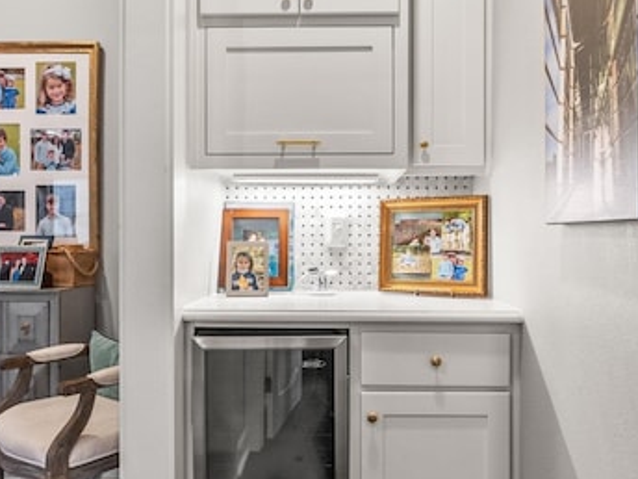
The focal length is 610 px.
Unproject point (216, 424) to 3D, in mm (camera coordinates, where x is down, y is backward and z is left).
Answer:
(559, -1850, 311)

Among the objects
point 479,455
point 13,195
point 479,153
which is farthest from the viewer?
point 13,195

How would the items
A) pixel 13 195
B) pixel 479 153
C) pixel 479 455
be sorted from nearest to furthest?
pixel 479 455 → pixel 479 153 → pixel 13 195

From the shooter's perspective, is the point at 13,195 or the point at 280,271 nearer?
the point at 280,271

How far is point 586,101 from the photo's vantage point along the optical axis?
4.01 ft

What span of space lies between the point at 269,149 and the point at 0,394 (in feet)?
5.43

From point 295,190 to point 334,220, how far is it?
20 cm

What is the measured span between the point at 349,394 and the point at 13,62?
2.29 metres

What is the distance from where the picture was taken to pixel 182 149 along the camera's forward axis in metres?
1.93

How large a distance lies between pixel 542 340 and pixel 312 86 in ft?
3.55

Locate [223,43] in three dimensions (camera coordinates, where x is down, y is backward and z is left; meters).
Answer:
(-0.65, -2.03, 0.32)

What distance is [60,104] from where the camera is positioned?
9.55 feet

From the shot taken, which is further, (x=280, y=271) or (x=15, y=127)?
(x=15, y=127)

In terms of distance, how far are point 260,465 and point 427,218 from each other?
3.47 ft

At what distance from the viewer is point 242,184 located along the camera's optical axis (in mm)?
2458

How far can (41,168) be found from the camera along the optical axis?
9.57 ft

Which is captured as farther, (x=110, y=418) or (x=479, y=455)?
(x=110, y=418)

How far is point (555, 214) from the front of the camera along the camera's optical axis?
56.8 inches

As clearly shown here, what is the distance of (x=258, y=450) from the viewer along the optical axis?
6.06 feet

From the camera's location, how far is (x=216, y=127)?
2.05m

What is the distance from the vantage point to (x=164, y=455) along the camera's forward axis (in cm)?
172

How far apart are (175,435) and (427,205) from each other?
120 centimetres

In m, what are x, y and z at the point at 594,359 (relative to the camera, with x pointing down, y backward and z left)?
(0.25, -1.27, -0.58)
